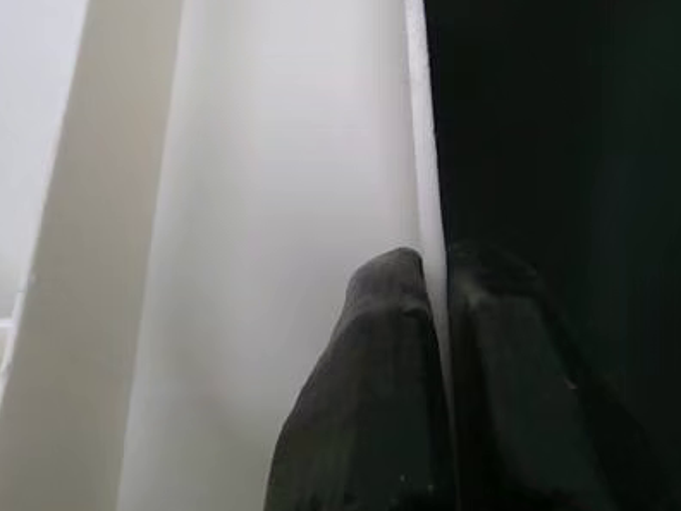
how far away is the spot at pixel (122,284) from the spot at pixel (329,227)
A: 8 cm B: 4 cm
Answer: B
I'm checking: the spot at pixel (277,178) further than 6.6 cm from the camera?
A: No B: Yes
Answer: B
The spot at pixel (234,138) — depth?
A: 15 cm B: 28 cm
Answer: A
Is the spot at pixel (289,153) nearer to the camera than the spot at pixel (537,348), or the other way round?
A: the spot at pixel (289,153) B: the spot at pixel (537,348)
Answer: B
What's the depth of the spot at pixel (122,284) in this frame?
A: 8 cm B: 20 cm C: 33 cm D: 13 cm
Answer: D
Which has the lower depth value, the spot at pixel (329,227) or the spot at pixel (439,272)?
A: the spot at pixel (329,227) B: the spot at pixel (439,272)
Answer: B
